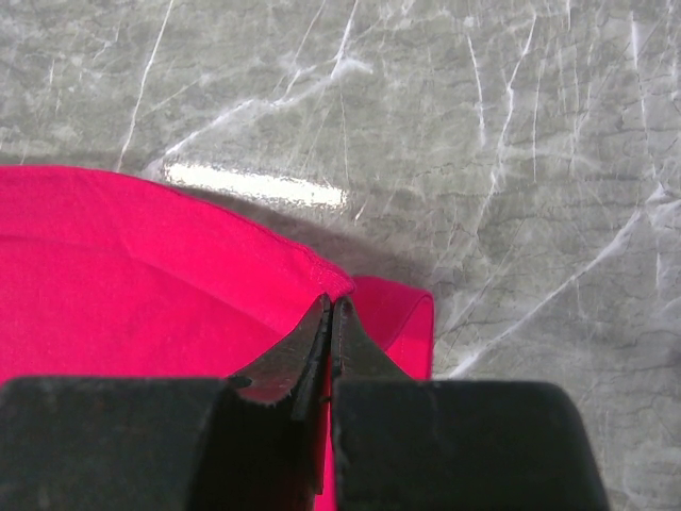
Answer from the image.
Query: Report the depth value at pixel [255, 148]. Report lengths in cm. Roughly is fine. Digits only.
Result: 25
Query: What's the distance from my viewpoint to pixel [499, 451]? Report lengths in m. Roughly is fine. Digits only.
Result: 0.03
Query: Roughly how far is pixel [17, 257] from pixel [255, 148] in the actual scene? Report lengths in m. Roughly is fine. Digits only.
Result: 0.20
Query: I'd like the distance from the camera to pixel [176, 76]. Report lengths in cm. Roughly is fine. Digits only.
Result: 26
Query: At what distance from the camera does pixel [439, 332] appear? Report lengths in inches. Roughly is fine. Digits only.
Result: 9
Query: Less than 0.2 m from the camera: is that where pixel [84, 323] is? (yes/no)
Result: No
